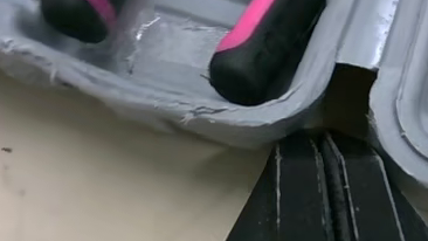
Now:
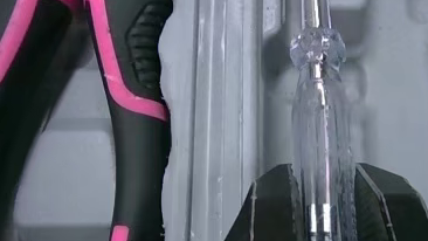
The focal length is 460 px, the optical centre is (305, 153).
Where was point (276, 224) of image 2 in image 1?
on the gripper
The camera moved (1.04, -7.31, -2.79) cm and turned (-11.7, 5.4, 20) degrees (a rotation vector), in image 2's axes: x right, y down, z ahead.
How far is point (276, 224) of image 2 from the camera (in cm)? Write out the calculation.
In image 1: it moves with the camera, so can't triangulate
Depth ≈ 7.2 cm
